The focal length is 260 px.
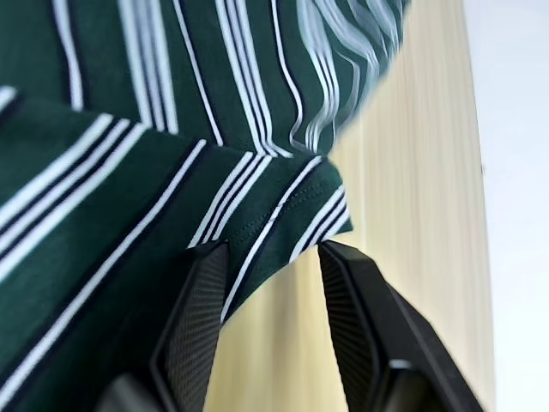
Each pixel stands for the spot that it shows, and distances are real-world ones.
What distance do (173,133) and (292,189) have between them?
0.172 feet

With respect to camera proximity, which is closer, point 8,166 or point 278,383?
point 8,166

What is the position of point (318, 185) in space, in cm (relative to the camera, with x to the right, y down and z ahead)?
(2.1, -1.7, 12.3)

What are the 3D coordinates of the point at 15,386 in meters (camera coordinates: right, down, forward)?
(-0.066, 0.042, 0.064)

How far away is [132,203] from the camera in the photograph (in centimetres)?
7.9

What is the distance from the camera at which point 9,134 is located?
0.064 m

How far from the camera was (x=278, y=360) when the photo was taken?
113mm

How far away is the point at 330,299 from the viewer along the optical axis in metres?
0.086

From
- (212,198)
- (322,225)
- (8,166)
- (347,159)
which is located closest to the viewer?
(8,166)

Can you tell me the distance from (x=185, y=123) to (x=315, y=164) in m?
0.061

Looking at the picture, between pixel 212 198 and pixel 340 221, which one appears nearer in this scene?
pixel 212 198

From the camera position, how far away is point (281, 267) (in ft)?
0.356

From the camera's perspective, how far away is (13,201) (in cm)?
6.4

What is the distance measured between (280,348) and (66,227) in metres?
0.090

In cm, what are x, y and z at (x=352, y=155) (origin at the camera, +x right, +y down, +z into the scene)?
(4.9, -4.2, 16.6)

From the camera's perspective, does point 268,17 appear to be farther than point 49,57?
Yes

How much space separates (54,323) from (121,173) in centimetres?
4.4

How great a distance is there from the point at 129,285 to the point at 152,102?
5.8 cm

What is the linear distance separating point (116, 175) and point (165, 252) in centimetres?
2.7

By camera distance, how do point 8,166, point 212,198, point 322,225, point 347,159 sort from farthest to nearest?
point 347,159, point 322,225, point 212,198, point 8,166

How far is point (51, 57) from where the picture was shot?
0.068 metres

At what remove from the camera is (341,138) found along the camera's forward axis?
0.502ft

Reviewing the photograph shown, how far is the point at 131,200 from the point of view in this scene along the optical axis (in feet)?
0.258
